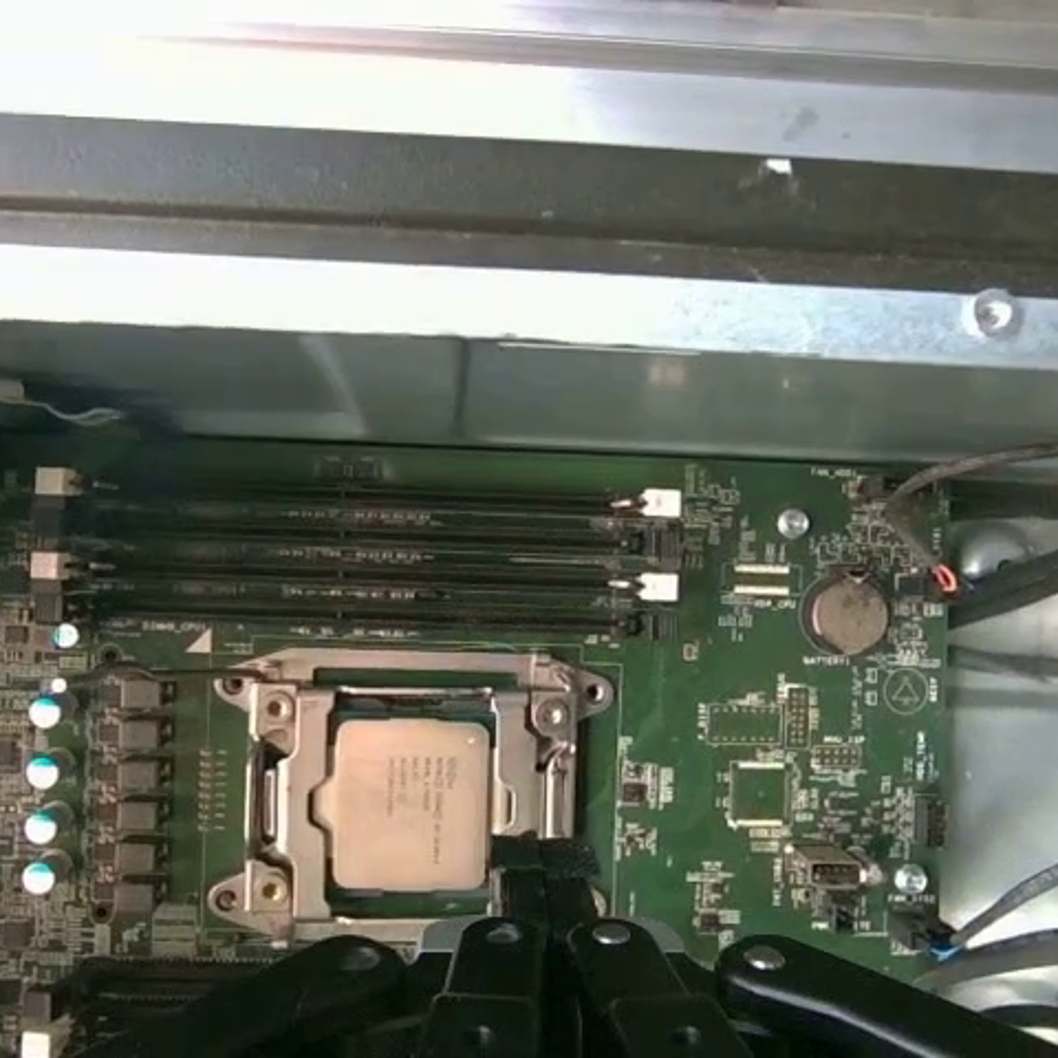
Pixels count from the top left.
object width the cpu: 4.5 cm
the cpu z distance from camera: 22.3 cm
